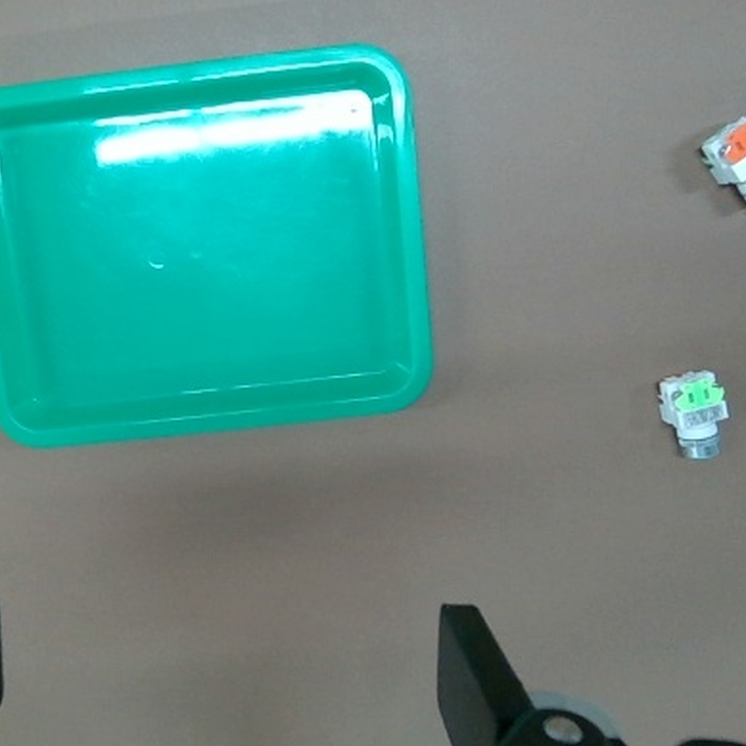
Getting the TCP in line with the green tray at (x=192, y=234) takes 5 cm to the left and 11 cm up.
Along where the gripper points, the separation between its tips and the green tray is 41 cm.
